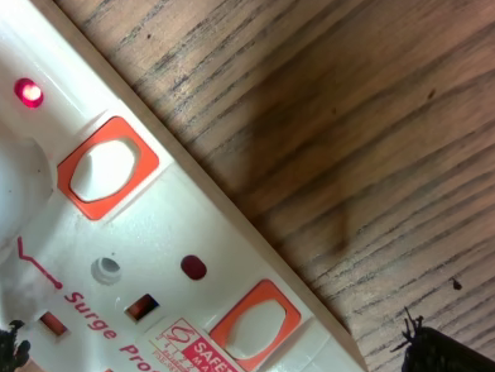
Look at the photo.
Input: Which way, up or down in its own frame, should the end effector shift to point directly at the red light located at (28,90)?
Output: The gripper should go up.
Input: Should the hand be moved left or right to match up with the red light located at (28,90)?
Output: Pretty sure it's left.
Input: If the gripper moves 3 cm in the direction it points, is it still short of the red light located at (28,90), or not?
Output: no
